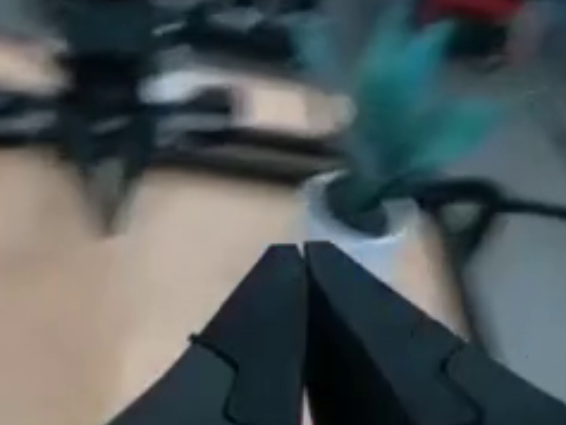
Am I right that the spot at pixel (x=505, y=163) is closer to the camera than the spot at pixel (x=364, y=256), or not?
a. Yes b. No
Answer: b
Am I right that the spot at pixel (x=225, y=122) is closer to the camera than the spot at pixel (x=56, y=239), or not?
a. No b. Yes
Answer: a
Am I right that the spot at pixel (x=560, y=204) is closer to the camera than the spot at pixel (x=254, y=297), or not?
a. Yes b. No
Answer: b
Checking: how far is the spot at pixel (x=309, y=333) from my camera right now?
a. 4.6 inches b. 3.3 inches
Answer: b
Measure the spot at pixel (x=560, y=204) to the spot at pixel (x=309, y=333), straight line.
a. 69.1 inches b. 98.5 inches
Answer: b
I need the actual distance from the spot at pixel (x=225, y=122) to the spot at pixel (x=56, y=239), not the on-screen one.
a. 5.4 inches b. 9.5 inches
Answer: b
